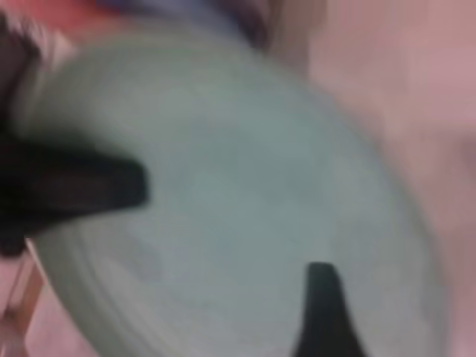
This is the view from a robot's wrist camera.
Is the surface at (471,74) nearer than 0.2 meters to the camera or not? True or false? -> false
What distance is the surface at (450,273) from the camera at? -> about 0.267 meters
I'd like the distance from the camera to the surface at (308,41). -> about 0.374 meters
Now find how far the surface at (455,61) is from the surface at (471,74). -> about 0.014 meters
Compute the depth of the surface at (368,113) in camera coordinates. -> about 0.322 meters
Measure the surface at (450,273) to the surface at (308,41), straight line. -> about 0.211 meters
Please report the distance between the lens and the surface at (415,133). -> about 0.295 meters
